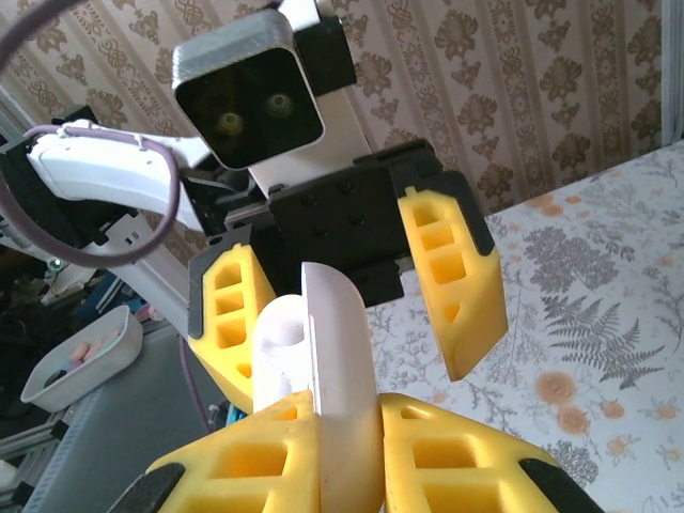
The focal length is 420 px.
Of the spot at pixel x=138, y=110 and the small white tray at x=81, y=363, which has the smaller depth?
the spot at pixel x=138, y=110
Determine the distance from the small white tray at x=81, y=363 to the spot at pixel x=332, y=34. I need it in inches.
~38.6 in
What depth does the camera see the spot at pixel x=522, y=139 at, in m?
~0.742 m
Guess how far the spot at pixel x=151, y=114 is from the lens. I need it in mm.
~695 mm
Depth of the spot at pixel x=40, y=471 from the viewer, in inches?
~28.4 in
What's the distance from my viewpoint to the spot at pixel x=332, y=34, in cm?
~13.7 cm
